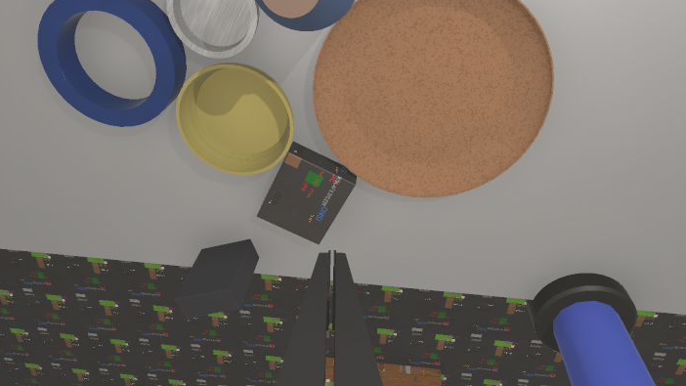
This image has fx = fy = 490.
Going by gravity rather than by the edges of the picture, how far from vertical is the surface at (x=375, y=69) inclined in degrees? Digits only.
90

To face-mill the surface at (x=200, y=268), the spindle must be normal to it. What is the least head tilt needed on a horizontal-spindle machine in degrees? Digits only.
0

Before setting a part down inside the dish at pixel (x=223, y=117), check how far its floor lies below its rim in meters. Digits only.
0.022

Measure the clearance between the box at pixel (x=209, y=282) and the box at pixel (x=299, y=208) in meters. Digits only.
0.043

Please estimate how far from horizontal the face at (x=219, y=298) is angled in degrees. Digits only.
0

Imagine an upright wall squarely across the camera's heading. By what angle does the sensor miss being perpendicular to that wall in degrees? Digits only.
32

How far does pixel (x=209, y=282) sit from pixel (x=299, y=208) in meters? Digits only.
0.102

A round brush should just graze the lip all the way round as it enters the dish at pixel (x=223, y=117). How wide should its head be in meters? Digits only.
0.087

